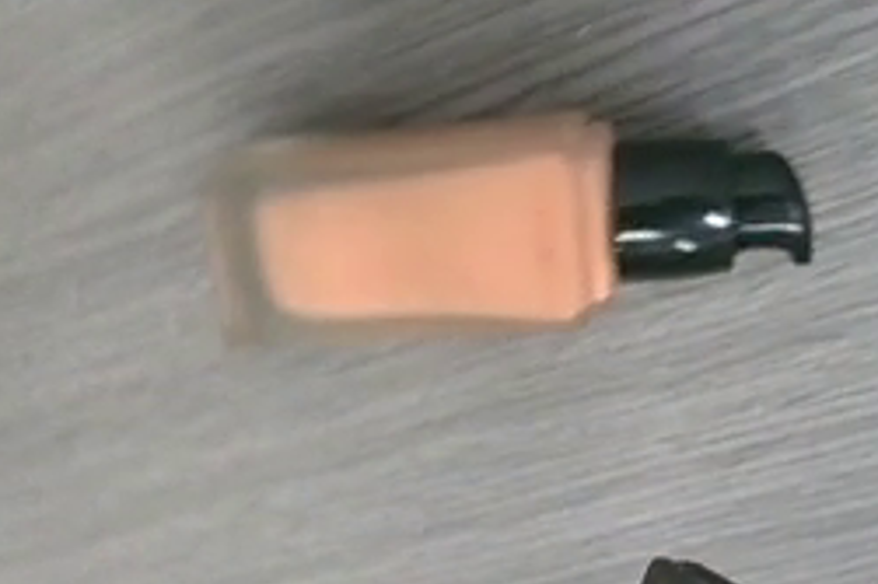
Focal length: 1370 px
Q1. If the image is cropped to the columns between its left edge and the black cap at (694, 201)'s center, is the tan foundation bottle at (484, 222)'s center inside the crop?
A: yes
B: no
A1. A

Q2. Would a rightward swipe starting at the black cap at (694, 201), as seen by the camera, head toward the tan foundation bottle at (484, 222)?
A: no
B: yes
A2. A

